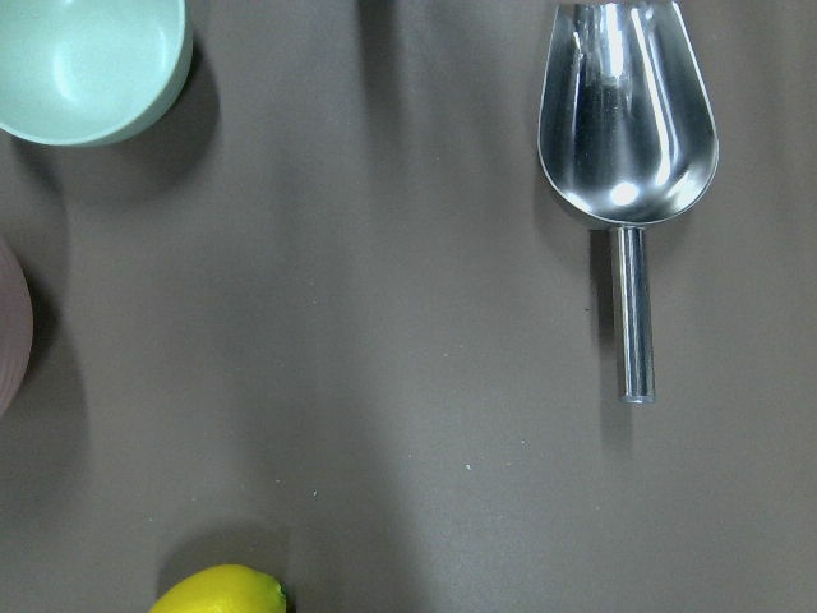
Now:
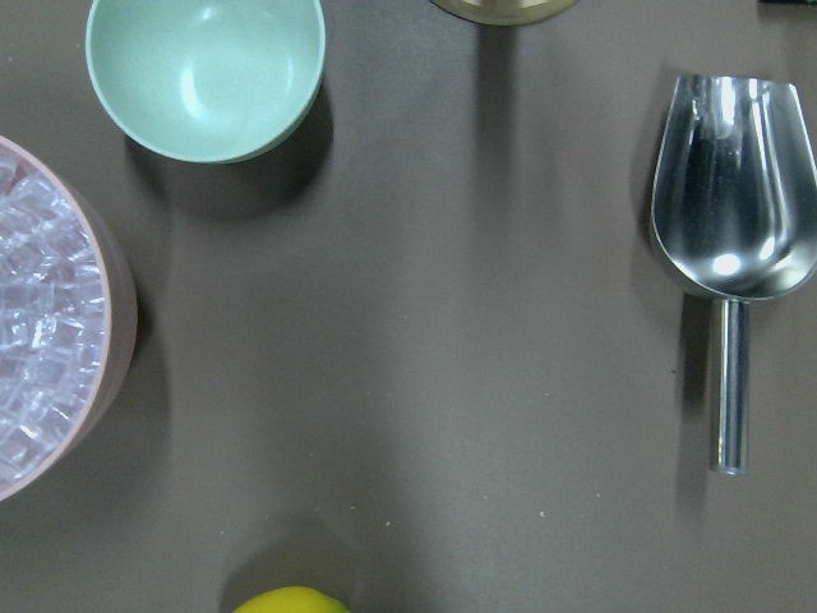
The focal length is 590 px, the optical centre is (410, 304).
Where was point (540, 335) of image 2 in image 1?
[449, 287]
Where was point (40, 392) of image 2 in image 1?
out of view
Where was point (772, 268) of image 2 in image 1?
[670, 191]
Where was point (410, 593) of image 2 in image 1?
[345, 560]
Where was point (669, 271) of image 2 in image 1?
[566, 207]
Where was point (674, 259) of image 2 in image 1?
[566, 194]
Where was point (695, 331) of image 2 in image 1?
[604, 267]
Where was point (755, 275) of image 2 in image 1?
[653, 200]
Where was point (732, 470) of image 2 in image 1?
[640, 399]
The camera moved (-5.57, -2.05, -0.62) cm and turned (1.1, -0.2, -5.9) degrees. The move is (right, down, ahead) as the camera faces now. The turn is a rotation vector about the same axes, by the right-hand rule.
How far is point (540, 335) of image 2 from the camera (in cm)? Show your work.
In image 1: (449, 287)
Lens distortion: small
Without the rotation = (449, 287) rotated by (-1.1, 0.2, 5.9) degrees = (452, 303)
Disparity in x = 452 - 540 = -88 px
Pixels from centre = 452 - 410 = 42 px
Depth = (focal length * move right - pixels from centre * move ahead) / disparity = (590 * (-5.57) - 42 * (-0.62)) / (-88) = (-3286.3 - (-26.04)) / (-88) = -3260.26 / (-88) = 37.0 cm
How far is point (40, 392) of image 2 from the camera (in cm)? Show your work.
In image 1: out of view, so can't triangulate
Depth by eye ~ 32.4 cm
